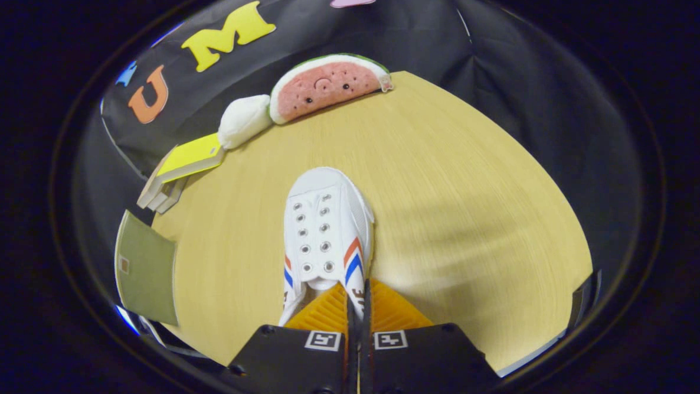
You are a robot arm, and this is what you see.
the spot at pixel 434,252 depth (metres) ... 0.147
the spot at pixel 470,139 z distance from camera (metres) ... 0.204
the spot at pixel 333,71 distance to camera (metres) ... 0.324
